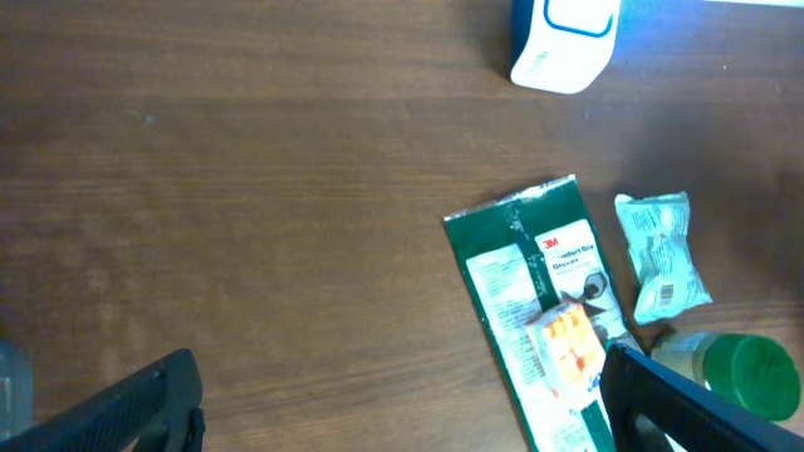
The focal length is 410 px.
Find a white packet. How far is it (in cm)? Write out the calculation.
Position in the image: (655, 217)
Opposite edges: (653, 197), (674, 315)
Apparent size = sqrt((674 - 653)**2 + (315 - 197)**2) = 120 px
Physical size ~ 11.3 cm
Depth = focal length * physical size / apparent size = 410 * 11.3 / 120 = 38.6 cm
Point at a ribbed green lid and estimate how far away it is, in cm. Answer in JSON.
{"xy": [749, 368], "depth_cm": 31.6}
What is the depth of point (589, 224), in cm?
39.6
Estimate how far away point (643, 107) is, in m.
0.470
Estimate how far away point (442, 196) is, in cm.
38.6
